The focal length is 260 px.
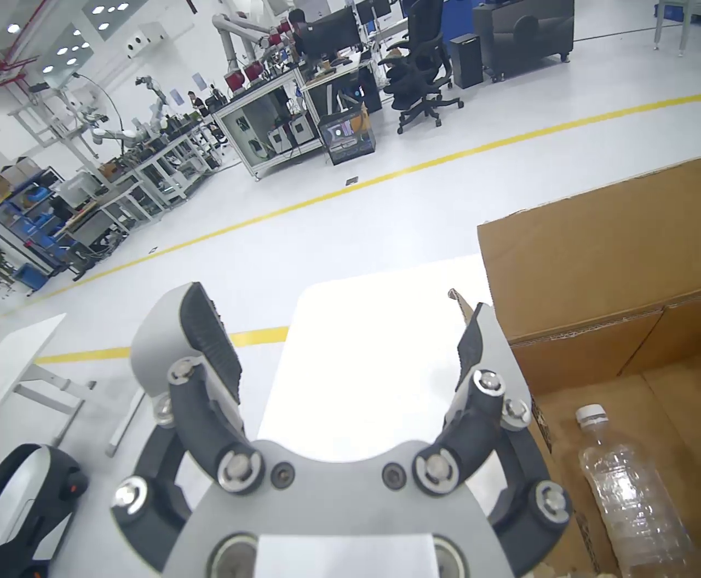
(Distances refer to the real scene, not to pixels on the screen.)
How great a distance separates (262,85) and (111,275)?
298.0 cm

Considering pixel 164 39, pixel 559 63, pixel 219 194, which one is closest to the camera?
pixel 559 63

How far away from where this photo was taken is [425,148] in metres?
2.235

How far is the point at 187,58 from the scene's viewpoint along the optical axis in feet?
17.222

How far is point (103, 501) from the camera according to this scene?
1169 millimetres

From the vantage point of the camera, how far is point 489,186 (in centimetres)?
160.4

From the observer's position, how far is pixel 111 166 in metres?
4.310

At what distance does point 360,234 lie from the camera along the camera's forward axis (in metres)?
1.784

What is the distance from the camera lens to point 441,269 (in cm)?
55.5

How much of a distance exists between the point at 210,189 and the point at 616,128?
461.9cm

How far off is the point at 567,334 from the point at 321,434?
1.217ft

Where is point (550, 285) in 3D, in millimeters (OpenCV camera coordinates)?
(195, -5, 237)

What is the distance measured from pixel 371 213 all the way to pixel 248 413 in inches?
58.44

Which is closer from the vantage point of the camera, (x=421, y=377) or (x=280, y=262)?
(x=421, y=377)

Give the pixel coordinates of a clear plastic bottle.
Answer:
(629, 492)

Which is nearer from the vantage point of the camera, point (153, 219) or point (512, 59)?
point (512, 59)

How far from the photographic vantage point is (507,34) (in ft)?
7.599

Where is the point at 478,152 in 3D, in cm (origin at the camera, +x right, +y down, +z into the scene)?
(102.3, -103.7, 190.1)
